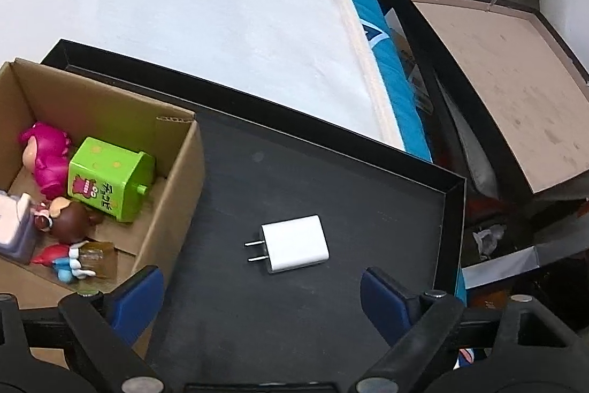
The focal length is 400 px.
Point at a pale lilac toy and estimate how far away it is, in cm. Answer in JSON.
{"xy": [0, 223], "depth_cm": 24.0}
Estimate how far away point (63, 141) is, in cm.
29.4
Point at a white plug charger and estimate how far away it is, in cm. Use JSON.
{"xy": [296, 244], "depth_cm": 30.8}
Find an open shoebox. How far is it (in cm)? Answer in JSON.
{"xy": [512, 80], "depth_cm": 52.2}
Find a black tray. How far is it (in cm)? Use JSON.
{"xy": [303, 166], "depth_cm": 35.9}
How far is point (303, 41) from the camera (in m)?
0.425
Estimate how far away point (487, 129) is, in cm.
42.1
